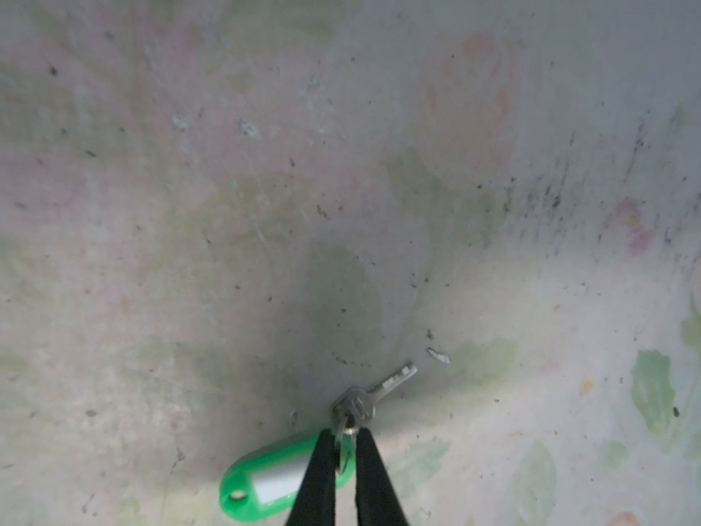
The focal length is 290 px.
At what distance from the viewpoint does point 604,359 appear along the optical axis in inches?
5.48

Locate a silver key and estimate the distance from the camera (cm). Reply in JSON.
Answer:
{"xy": [374, 396], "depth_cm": 11.0}

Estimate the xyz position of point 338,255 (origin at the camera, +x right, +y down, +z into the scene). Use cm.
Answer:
(-0.4, -0.2, 10.0)

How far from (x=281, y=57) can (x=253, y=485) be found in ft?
0.417

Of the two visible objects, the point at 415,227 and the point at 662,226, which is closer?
the point at 415,227

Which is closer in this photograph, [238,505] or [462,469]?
[238,505]

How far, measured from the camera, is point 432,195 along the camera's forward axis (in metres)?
0.106

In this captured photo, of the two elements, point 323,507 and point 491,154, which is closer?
point 323,507

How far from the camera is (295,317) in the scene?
98 millimetres

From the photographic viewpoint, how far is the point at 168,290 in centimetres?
8.7

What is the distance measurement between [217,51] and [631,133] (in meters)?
0.157

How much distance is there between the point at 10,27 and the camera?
7.1 cm

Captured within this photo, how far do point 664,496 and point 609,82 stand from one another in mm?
209

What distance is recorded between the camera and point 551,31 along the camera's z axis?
111mm

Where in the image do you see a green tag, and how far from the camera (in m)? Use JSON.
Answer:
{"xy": [279, 474], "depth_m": 0.097}

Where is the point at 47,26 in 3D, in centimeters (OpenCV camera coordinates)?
(-7.5, -5.4, 7.3)

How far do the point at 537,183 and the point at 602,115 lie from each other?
0.037m

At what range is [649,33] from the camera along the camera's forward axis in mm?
122

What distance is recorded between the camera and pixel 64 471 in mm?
85
